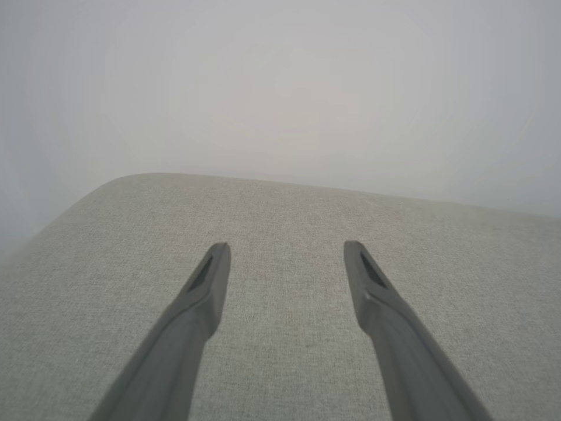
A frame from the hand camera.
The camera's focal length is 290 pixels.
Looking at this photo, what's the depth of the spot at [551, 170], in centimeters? 62.8 centimeters
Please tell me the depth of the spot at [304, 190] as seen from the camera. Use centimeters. 42.0 centimeters
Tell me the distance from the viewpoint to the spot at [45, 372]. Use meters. 0.191 meters
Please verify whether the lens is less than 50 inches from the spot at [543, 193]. Yes
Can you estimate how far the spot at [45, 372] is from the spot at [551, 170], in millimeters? 927 millimeters
